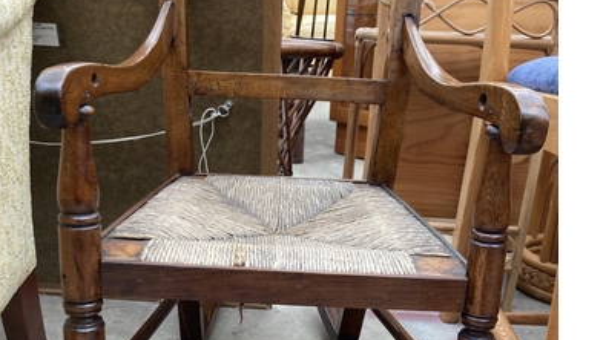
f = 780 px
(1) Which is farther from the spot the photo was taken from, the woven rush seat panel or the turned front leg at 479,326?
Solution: woven rush seat panel
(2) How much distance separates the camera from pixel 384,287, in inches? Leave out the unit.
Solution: 37.4
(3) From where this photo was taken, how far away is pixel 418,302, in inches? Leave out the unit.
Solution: 37.6
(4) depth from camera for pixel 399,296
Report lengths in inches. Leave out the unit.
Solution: 37.5
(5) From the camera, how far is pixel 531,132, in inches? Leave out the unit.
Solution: 33.6
